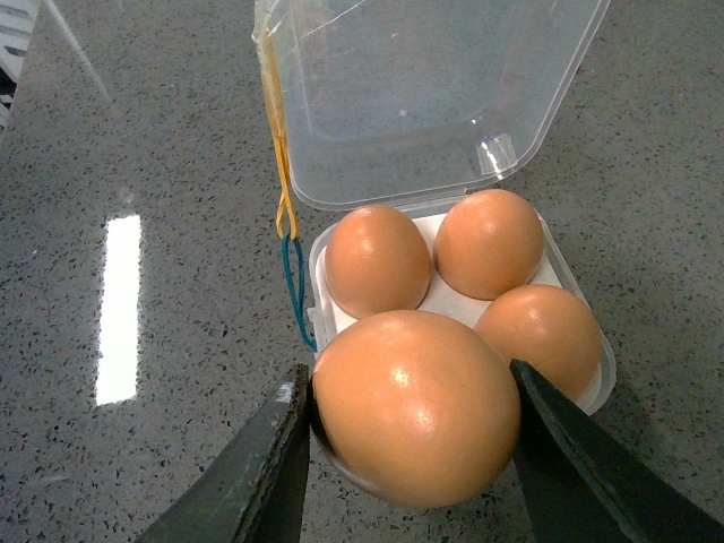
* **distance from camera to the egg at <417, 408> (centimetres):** 8.1
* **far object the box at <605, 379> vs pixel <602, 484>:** box at <605, 379>
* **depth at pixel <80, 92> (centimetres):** 30.7
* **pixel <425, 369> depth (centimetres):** 8.4
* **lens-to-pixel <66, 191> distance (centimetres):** 25.7
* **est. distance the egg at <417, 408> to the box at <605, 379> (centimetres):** 10.0
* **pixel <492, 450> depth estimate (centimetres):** 8.0
